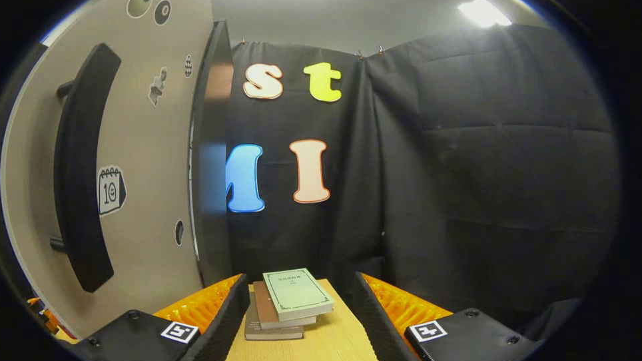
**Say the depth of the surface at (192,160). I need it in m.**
0.313

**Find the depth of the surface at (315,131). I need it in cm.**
88.8

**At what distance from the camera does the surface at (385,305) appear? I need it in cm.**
9.6

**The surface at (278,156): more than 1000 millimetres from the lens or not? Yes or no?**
no

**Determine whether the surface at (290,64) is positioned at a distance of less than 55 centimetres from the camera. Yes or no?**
no

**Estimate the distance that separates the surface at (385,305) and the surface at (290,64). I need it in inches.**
42.2

